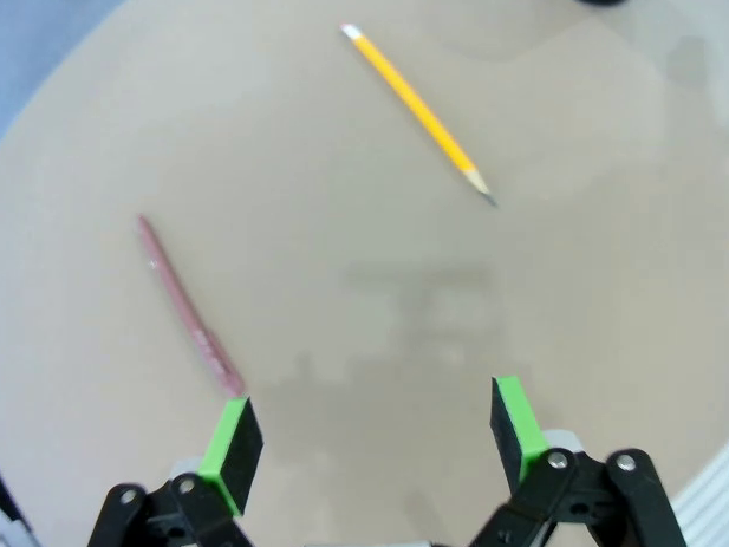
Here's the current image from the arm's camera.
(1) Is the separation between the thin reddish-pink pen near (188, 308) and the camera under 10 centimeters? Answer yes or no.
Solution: no
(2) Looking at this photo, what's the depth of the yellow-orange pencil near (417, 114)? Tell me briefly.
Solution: Depth: 25 centimeters.
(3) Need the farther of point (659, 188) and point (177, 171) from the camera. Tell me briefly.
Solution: Probably point (177, 171).
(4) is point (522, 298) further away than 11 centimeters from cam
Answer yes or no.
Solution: yes
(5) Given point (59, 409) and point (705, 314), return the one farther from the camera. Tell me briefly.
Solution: Point (59, 409) is deeper.
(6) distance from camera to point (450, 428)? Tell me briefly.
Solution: Roughly 23 centimeters.
